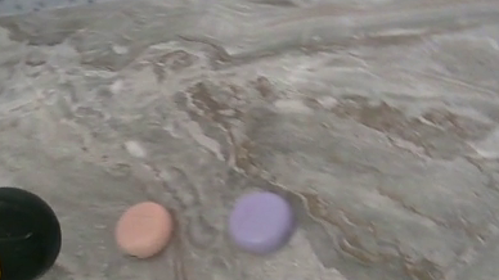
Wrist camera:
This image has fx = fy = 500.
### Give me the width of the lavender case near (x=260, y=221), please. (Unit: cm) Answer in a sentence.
The real width of the lavender case near (x=260, y=221) is roughly 4.8 cm.

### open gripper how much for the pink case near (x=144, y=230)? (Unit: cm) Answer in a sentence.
The pink case near (x=144, y=230) measures 4.8 cm across.

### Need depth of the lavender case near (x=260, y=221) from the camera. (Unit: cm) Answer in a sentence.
From where the picture was taken, the lavender case near (x=260, y=221) is about 36.8 cm away.

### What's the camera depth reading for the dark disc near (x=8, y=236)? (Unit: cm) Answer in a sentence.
In camera coordinates, the dark disc near (x=8, y=236) has a depth of 22.2 cm.

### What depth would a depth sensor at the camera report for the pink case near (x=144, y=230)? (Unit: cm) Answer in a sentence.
The camera sees the pink case near (x=144, y=230) at a depth of 40.8 cm.

